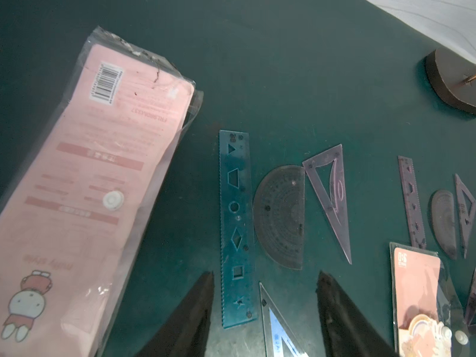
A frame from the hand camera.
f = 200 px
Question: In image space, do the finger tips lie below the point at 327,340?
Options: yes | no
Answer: no

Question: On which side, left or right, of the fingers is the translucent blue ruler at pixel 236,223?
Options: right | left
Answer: left

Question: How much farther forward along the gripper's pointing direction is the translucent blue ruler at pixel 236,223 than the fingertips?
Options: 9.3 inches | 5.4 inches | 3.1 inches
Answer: 3.1 inches

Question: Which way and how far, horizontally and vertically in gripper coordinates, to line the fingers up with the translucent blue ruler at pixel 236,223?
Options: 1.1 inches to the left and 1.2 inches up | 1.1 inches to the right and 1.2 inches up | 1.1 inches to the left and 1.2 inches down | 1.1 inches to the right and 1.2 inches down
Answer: 1.1 inches to the left and 1.2 inches down

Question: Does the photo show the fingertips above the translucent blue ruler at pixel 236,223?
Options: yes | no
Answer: no

